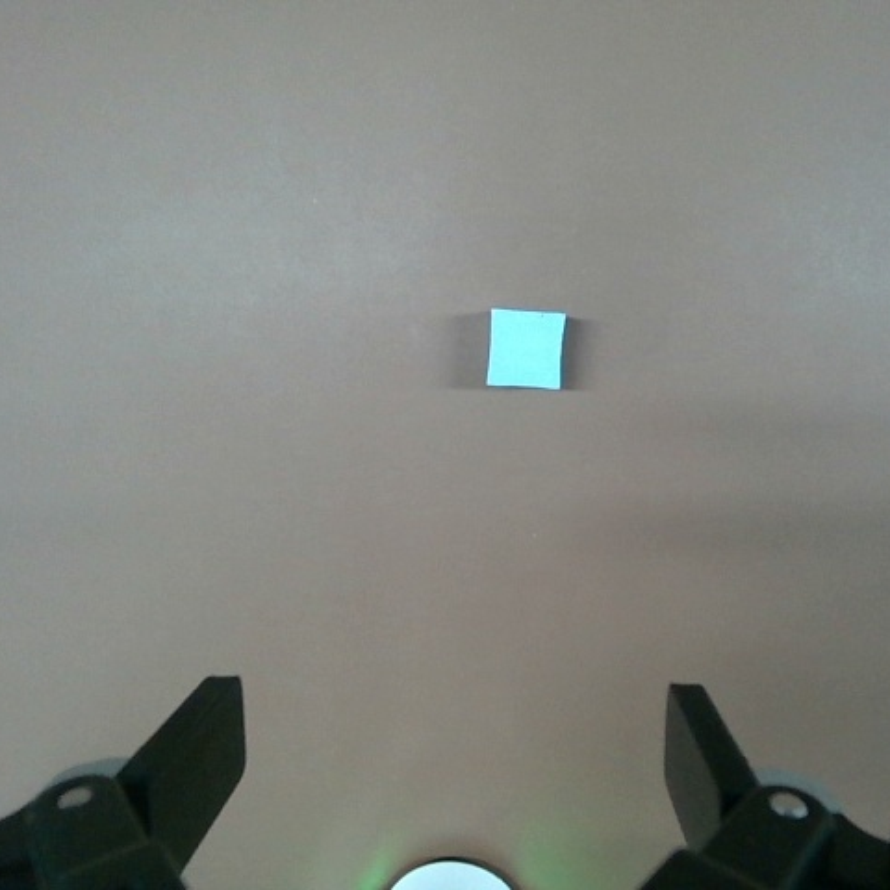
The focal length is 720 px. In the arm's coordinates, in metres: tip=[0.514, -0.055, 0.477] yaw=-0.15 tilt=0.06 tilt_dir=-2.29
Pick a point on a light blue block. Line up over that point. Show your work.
Light blue block: pixel (525, 338)
Spot straight below the gripper: (508, 446)
Offset right in the image ≈ 0.016 m
Offset up in the image ≈ 0.093 m
Image right, in the arm's axes = (cos(yaw), sin(yaw)) = (cos(-0.15), sin(-0.15)) = (0.989, -0.149)
Image up, in the arm's axes = (-sin(yaw), cos(yaw)) = (0.149, 0.989)
Move = offset right × image right + offset up × image up = 0.016 × (0.989, -0.149) + 0.093 × (0.149, 0.989) = (0.030, 0.090) m
New position = tip + move = (0.514, -0.055) + (0.030, 0.090) = (0.544, 0.035) m
Distance to move = √(0.030² + 0.090²) = 0.095 m
Already lined up (within 0.02 m)? 0.095 ≥ 0.02, so no
